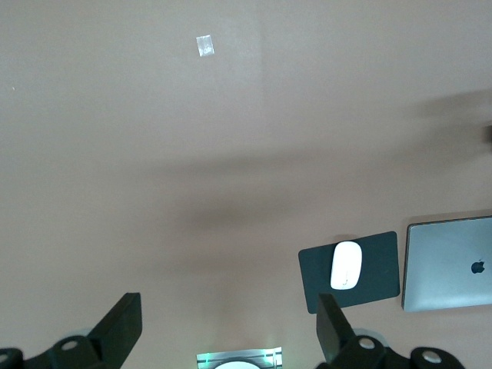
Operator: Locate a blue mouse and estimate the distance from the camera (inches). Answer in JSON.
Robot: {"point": null, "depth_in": null}
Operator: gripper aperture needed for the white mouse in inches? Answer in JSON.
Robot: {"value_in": 2.3}
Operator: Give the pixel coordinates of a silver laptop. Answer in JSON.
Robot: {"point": [450, 260]}
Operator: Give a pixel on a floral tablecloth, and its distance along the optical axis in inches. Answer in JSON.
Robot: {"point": null, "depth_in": null}
